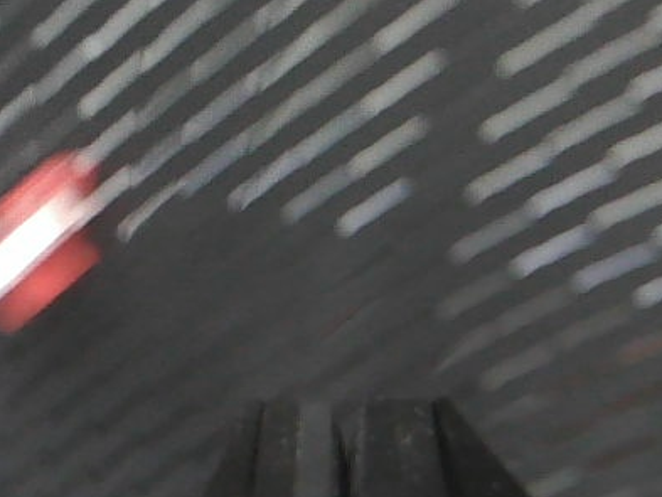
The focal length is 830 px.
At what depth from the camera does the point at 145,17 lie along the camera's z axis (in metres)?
0.230

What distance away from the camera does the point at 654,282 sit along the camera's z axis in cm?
21.2

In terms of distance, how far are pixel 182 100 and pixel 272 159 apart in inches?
1.19

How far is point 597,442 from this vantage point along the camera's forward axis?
0.227 m

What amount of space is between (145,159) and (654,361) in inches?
5.93

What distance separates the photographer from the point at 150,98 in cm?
23.6

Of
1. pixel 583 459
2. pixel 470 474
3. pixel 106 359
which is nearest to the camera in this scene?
pixel 470 474

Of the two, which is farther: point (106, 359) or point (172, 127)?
point (106, 359)

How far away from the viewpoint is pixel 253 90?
8.95 inches

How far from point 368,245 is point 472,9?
6.8 cm

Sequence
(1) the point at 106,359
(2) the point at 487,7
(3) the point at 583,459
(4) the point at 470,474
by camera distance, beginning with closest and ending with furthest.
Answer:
(4) the point at 470,474, (2) the point at 487,7, (3) the point at 583,459, (1) the point at 106,359

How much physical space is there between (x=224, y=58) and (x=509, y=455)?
0.447 feet

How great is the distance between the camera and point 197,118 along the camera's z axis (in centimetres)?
23.4

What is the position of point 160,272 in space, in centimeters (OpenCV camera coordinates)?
(-5.1, 0.7, 24.9)

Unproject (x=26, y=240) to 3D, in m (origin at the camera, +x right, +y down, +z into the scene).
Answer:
(-0.087, -0.002, 0.241)

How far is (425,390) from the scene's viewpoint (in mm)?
236

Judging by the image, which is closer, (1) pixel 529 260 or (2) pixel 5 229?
(1) pixel 529 260

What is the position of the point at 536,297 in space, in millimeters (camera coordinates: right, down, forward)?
(55, 13, 221)

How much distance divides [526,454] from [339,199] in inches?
3.48

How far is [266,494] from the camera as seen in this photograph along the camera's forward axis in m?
0.092

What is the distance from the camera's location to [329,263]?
23.4 centimetres

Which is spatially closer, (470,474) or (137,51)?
(470,474)
